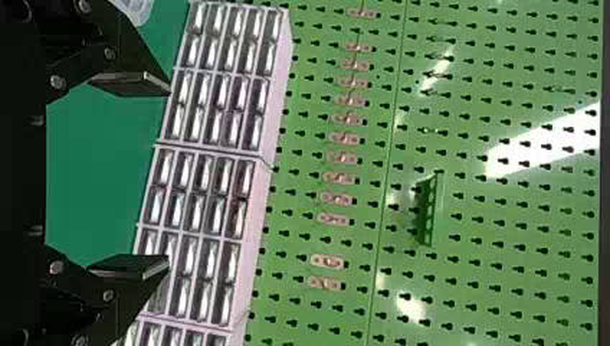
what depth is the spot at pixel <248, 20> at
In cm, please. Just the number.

67.0

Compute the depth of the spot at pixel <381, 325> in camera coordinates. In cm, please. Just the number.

70.5

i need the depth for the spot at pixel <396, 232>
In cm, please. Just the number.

73.5

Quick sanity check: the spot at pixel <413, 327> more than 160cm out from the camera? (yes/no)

No.

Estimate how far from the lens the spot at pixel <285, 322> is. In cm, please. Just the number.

71.7

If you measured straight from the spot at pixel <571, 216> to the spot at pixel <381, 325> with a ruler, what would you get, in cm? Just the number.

51.2

